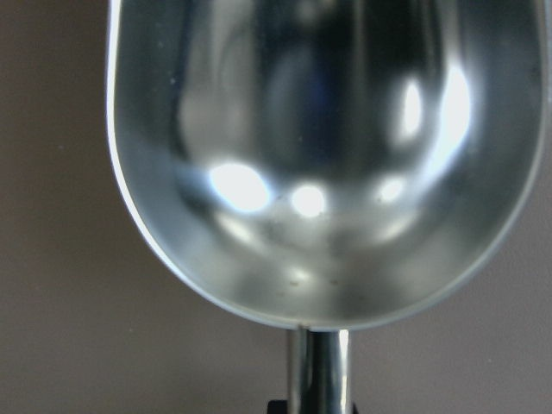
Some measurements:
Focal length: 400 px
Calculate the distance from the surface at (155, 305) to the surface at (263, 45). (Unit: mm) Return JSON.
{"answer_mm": 115}
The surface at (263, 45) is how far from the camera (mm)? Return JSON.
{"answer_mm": 120}
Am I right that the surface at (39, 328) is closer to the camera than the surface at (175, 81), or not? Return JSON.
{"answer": false}
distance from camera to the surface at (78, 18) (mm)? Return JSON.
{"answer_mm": 135}
